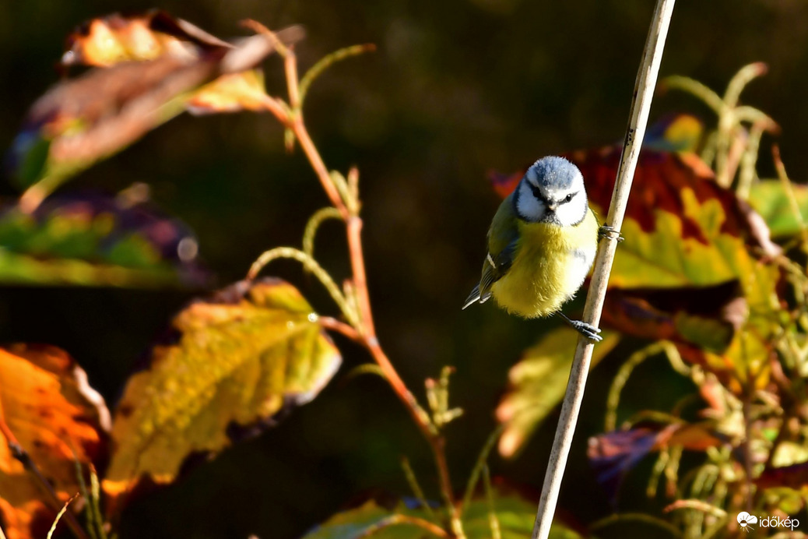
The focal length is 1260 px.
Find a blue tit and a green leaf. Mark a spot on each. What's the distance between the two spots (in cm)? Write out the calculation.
Blue tit: at (540, 244), depth ≈ 63.4 cm
Green leaf: at (219, 379), depth ≈ 47.5 cm
Difference across the image ≈ 14.8 cm
Depth difference = 63.4 - 47.5 = 15.9 cm
Distance = sqrt(difference across the image^2 + depth difference^2) = sqrt(14.8^2 + 15.9^2) = 21.7 cm
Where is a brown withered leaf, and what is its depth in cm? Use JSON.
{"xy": [127, 89], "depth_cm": 43.2}
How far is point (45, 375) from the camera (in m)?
0.464
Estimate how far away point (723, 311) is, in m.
0.471
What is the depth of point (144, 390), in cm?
46.4
